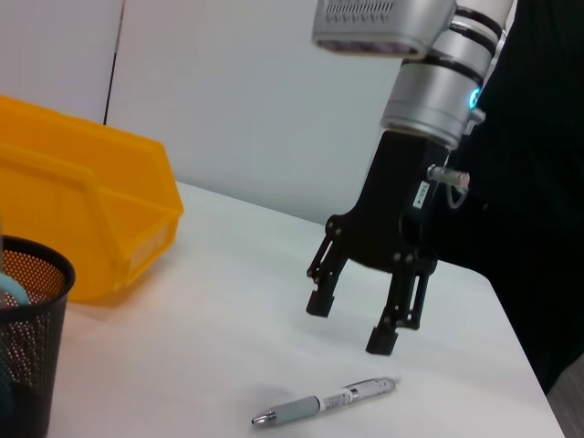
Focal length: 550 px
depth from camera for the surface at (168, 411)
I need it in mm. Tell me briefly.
Seen from the camera, the surface at (168, 411) lies at a depth of 363 millimeters.
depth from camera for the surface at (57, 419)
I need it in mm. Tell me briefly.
Seen from the camera, the surface at (57, 419) lies at a depth of 334 millimeters.
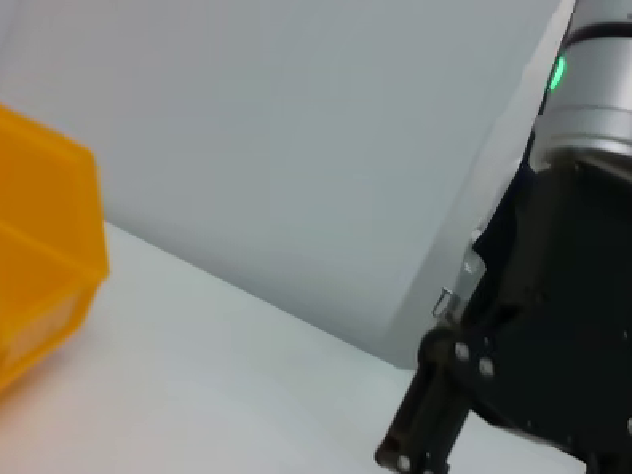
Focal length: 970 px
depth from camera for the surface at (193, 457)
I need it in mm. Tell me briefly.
Seen from the camera, the surface at (193, 457) lies at a depth of 513 millimeters.
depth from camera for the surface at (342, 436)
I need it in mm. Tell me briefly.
Seen from the camera, the surface at (342, 436) lies at a depth of 623 millimeters.
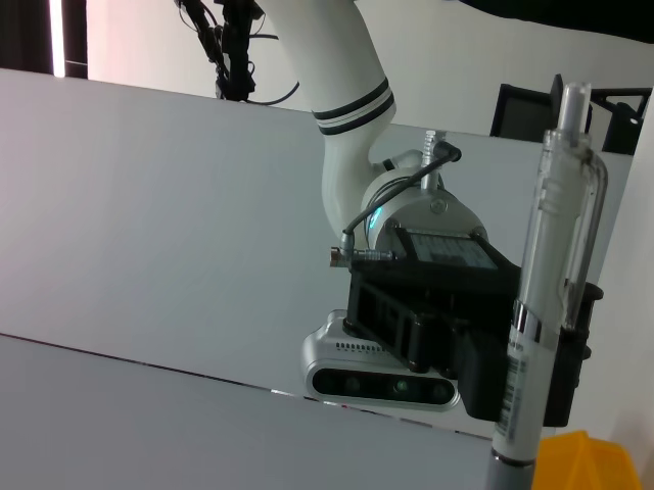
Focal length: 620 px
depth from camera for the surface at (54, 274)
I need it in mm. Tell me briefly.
Seen from the camera, the surface at (54, 274) lies at a depth of 912 millimeters.
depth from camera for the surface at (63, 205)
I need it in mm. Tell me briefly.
Seen from the camera, the surface at (63, 205) lies at a depth of 884 millimeters.
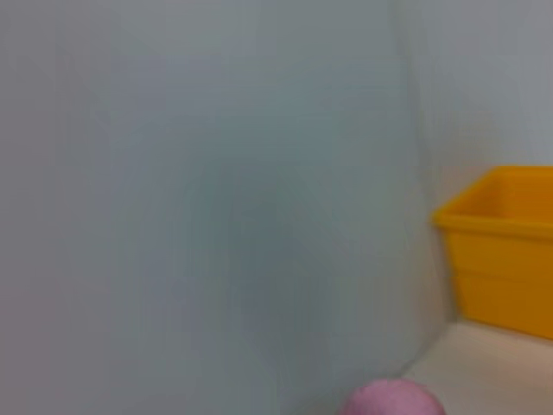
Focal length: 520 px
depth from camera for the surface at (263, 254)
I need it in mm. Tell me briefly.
Seen from the camera, the surface at (263, 254) lies at a depth of 356 millimeters.
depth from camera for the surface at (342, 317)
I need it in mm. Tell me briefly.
Seen from the camera, the surface at (342, 317) lies at a depth of 418 millimeters.
